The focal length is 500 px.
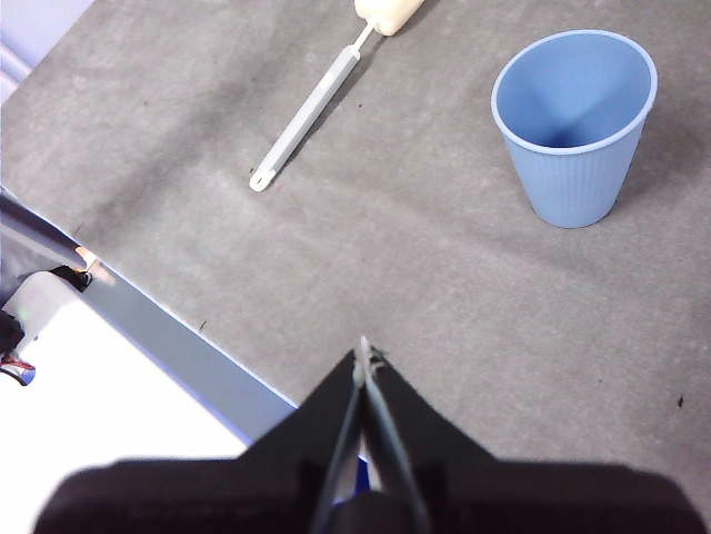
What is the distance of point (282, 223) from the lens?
1.441 ft

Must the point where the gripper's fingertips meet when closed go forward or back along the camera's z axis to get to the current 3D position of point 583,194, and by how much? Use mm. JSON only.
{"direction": "forward", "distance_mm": 166}

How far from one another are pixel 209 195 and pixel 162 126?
129mm

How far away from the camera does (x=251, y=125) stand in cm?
50.3

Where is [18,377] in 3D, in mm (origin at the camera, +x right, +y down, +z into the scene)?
(-327, 106, 474)

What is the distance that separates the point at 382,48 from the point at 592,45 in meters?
0.243

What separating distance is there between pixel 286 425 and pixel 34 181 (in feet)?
2.105

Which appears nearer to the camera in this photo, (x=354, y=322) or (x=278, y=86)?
(x=354, y=322)

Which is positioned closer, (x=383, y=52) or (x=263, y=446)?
(x=263, y=446)

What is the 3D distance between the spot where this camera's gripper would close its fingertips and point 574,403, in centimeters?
22.0

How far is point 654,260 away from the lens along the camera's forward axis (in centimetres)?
32.1

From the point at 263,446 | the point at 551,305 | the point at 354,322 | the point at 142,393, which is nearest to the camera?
the point at 263,446

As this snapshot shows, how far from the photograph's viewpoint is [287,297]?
40.6 cm

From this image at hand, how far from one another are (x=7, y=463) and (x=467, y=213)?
1.496 ft

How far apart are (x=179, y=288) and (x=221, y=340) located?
0.075m

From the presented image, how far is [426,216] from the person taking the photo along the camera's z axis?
0.392 metres

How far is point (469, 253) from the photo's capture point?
367 millimetres

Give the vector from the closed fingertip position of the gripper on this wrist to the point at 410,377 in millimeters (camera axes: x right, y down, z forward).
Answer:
(32, 51, 211)

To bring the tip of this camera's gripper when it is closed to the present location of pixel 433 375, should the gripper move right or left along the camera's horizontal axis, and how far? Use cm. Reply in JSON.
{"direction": "right", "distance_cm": 4.7}

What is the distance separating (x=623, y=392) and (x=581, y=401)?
2.4 cm

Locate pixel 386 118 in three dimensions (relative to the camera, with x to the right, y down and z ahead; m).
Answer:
(0.019, -0.131, 0.447)

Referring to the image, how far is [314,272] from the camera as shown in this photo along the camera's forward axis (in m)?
0.407

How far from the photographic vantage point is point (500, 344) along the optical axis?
1.093 ft

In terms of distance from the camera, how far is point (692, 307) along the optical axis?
30.2 cm

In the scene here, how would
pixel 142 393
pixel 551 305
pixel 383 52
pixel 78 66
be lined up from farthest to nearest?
pixel 78 66
pixel 383 52
pixel 142 393
pixel 551 305

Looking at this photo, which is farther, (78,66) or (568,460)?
(78,66)

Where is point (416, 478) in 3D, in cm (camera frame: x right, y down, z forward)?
(0.7, 3.1, 7.3)
